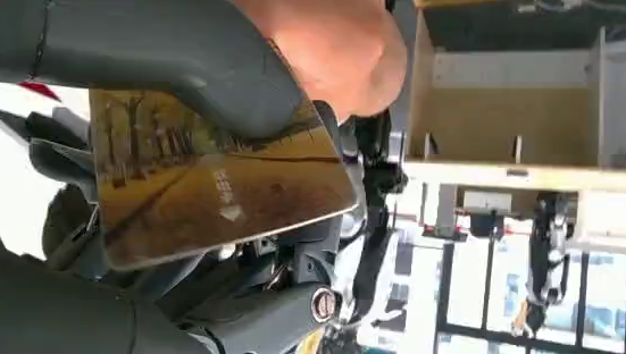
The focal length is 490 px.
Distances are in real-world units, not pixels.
(1) Report the point-to-point distance between point (564, 74) and point (620, 59). Reply in plain English.
Solution: Measured in 3D, the distance from point (564, 74) to point (620, 59) is 0.25 m.
(2) what depth is point (620, 59) at
Reply in plain English.
Solution: The camera's distance to point (620, 59) comes out to 2.53 m.
(3) If I'm looking through this camera, how far away is point (493, 132)? Reply in plain English.
Solution: Point (493, 132) appears at a camera distance of 2.66 m.
(4) What distance is point (532, 116) from the camera at? Reply in plain English.
Solution: Measured from the camera, point (532, 116) is 2.62 m away.
(5) How far does point (448, 76) lie from the point of view of this shot? Reply in plain English.
Solution: Point (448, 76) has a depth from the camera of 2.83 m.
